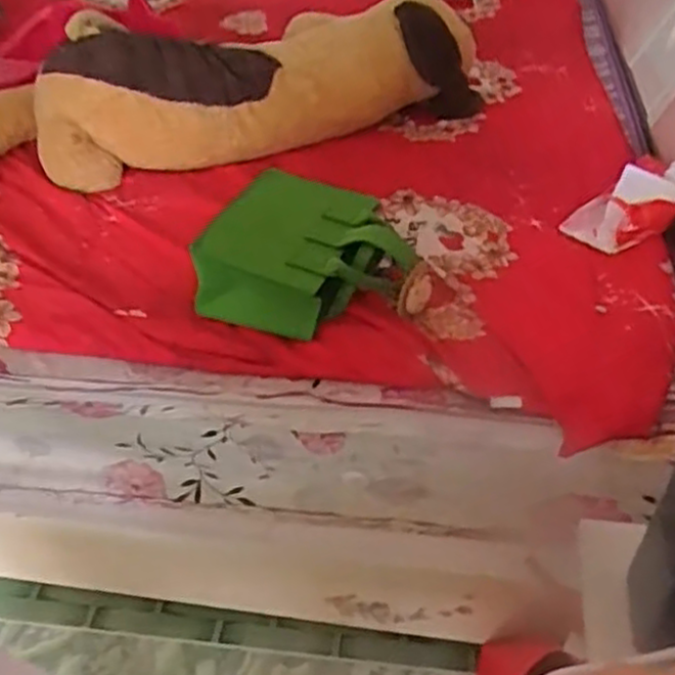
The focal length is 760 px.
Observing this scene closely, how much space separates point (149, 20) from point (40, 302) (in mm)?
701

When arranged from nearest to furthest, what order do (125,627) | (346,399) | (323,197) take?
1. (346,399)
2. (323,197)
3. (125,627)

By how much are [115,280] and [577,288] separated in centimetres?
63.0

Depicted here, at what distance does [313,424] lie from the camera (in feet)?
3.022

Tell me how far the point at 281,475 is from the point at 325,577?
6.48 inches

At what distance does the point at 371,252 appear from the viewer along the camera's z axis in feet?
3.056

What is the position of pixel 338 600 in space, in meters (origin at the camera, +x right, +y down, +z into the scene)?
(0.001, 0.379, 1.092)

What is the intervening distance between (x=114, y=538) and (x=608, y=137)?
1.052 meters

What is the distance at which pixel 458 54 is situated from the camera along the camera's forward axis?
142.0cm

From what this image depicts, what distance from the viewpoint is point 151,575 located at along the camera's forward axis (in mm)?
1137

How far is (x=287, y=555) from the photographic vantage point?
3.418ft

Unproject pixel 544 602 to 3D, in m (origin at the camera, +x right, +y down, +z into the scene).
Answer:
(0.277, 0.355, 1.013)

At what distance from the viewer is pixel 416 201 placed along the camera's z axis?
46.72 inches

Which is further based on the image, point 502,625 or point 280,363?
point 502,625

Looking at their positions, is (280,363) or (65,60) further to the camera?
(65,60)

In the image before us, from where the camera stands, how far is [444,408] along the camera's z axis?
90.4 cm

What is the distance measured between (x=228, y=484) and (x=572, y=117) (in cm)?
89.3

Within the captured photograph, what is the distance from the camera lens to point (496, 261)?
1.088 meters

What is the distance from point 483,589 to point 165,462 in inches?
18.12

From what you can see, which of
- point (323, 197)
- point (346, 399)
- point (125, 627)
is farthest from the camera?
point (125, 627)

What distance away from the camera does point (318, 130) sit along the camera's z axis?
1.373m

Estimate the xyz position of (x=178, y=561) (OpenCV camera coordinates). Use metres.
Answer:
(-0.229, 0.323, 1.096)

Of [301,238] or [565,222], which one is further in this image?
[565,222]
